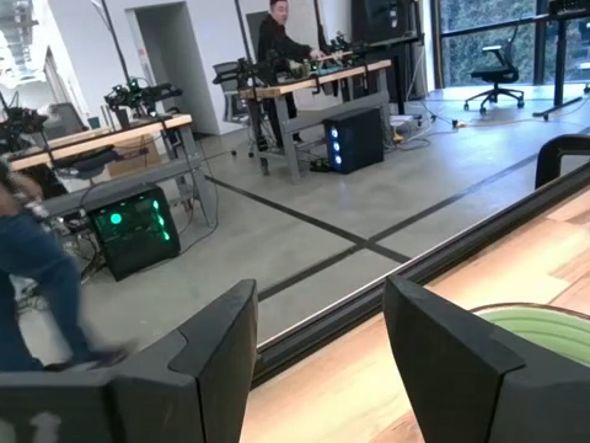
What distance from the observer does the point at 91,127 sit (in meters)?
2.87

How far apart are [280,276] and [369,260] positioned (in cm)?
49.1

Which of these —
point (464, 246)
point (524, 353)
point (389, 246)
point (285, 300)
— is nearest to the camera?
point (524, 353)

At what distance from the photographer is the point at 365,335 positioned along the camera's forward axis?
1.180ft

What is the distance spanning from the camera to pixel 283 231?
9.022 ft

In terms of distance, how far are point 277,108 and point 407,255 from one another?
6.318 feet

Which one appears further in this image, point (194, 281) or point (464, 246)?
point (194, 281)

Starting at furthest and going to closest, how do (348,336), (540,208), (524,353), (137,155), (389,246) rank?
1. (137,155)
2. (389,246)
3. (540,208)
4. (348,336)
5. (524,353)

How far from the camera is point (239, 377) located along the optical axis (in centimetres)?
8.0

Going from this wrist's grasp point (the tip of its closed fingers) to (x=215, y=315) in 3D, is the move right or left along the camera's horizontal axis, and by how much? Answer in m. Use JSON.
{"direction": "left", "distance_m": 0.023}

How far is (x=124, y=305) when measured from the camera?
2.22 m

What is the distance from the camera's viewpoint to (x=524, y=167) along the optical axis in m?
2.98

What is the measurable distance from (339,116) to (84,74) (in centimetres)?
359.9

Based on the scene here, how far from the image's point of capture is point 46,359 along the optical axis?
6.172 feet

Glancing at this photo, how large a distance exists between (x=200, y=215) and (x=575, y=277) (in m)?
3.18

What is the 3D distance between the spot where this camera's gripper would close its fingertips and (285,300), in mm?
1901

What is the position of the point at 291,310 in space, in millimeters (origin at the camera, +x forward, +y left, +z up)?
(1884, 16, -423)

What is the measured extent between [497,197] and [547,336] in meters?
2.69

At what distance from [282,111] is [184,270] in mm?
1716

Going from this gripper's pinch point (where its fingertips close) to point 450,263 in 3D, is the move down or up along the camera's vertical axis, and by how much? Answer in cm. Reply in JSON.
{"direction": "down", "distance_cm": 2.6}

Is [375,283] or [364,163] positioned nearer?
[375,283]

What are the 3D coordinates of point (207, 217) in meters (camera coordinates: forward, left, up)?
(3.150, 0.702, 0.033)

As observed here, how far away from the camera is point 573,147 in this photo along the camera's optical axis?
0.61 meters

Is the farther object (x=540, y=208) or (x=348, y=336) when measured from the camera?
(x=540, y=208)

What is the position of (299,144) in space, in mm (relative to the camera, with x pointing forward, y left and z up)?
(3943, -38, 757)

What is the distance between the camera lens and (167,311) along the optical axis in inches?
82.08

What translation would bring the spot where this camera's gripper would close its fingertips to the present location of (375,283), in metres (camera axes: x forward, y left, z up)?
(0.297, -0.075, -0.043)
